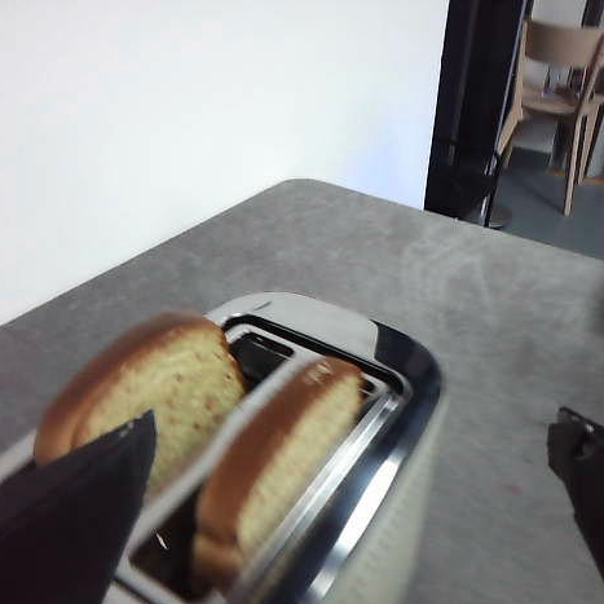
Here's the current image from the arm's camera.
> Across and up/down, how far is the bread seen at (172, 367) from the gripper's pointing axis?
Move 0.087 metres to the left and 0.051 metres down.
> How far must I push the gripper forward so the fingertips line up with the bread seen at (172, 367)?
0.137 metres ahead.
